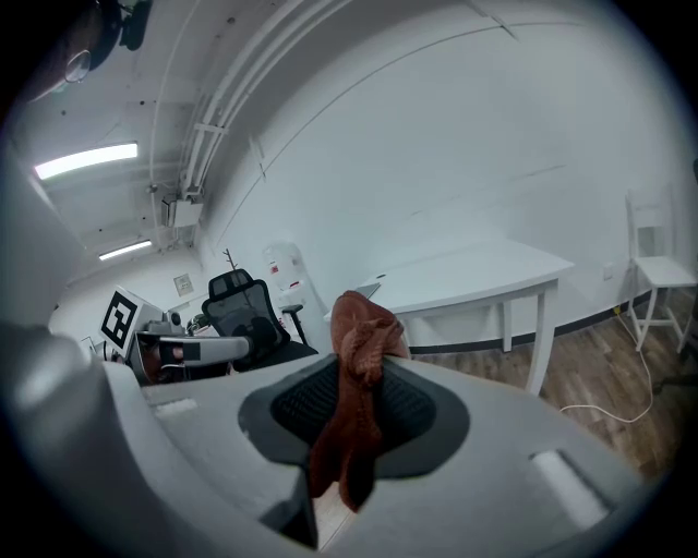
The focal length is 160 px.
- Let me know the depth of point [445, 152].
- Around 80.8 centimeters.
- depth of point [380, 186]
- Around 109.4 centimeters.
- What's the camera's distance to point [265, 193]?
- Around 172.1 centimeters.
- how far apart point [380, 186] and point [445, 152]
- Around 50.0 centimeters.
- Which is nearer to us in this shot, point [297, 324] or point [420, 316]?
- Point [420, 316].
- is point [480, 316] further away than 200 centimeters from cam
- No.
